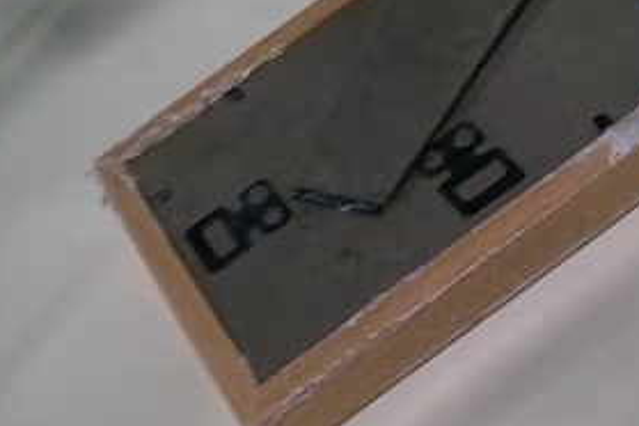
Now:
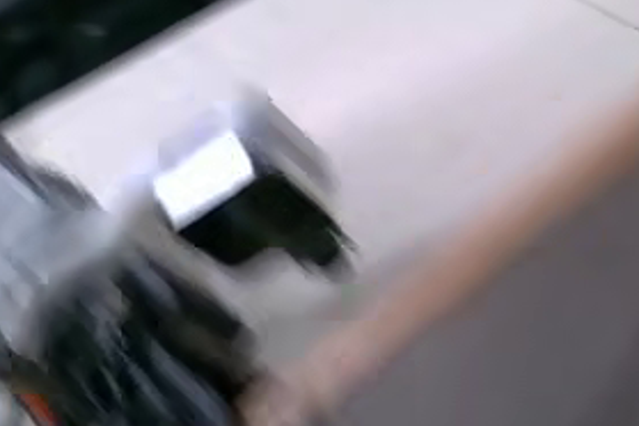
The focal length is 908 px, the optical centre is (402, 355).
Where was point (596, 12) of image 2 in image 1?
out of view
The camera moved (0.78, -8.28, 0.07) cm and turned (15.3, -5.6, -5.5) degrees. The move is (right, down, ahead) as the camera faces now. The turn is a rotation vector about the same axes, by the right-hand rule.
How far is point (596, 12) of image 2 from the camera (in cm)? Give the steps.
In image 1: out of view, so can't triangulate
Depth by eye ≈ 51.5 cm
